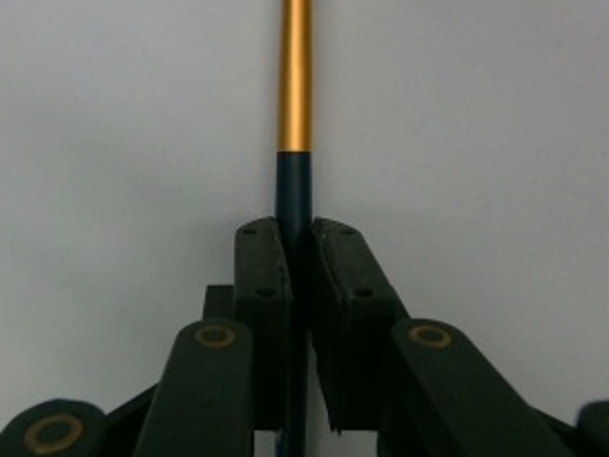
From this vantage point, how far off is the brush at (295,85), in centimetres? Just the number. 9.4
The spot at pixel (485,41) is how far from the camera, in centimetres? Just the number. 11.2
Tell me the distance from the viewpoint to the spot at pixel (308,81). Measure in centimetres. Just the number. 10.4
What's the straight distance from the brush at (295,85) over to the spot at pixel (552,357), in centimetres? Just the number. 8.2
How far does the camera sit from the spot at pixel (527,76), in centimetres? Just the number. 11.3
